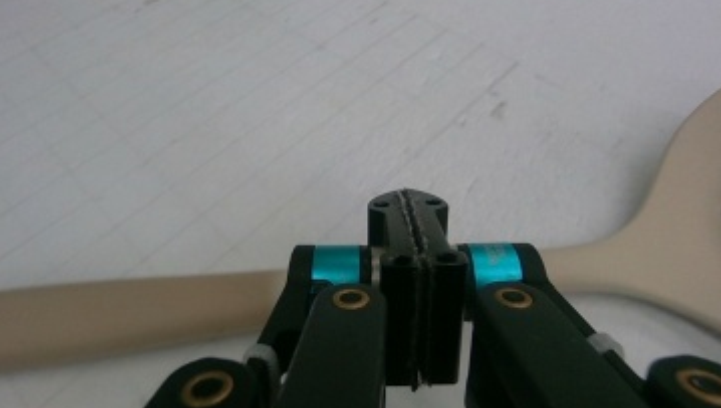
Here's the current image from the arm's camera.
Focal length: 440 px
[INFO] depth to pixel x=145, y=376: 0.124 m.
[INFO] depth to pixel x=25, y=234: 0.157 m.
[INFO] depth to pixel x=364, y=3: 0.225 m.
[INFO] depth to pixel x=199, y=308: 0.112 m.
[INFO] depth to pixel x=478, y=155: 0.161 m.
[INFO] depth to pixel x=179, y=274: 0.143 m.
